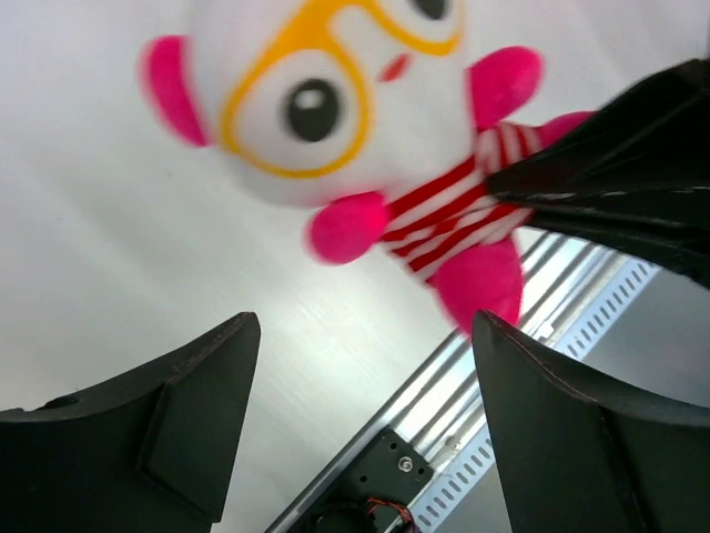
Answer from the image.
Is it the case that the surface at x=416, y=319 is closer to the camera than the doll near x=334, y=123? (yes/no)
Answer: no
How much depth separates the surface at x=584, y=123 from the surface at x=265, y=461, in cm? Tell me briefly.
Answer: 20.6 centimeters, approximately.
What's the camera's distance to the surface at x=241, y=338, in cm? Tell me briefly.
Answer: 12.9 centimeters.
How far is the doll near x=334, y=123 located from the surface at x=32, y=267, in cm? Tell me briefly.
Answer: About 29.4 centimeters apart.
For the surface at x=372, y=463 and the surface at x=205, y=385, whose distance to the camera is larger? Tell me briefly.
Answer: The surface at x=372, y=463.
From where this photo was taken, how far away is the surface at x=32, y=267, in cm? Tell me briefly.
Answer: About 31.8 centimeters from the camera.
